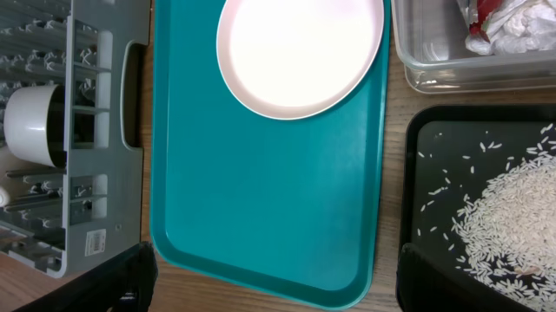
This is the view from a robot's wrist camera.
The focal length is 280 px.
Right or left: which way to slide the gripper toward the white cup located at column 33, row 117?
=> I'd say left.
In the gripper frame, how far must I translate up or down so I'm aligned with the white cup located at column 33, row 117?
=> Shift 1.2 inches down.
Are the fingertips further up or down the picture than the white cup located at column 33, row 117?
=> In the picture, the fingertips appear further down.
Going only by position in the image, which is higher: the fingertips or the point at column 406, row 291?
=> The fingertips are higher in the image.
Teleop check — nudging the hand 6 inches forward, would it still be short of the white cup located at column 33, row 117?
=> Yes
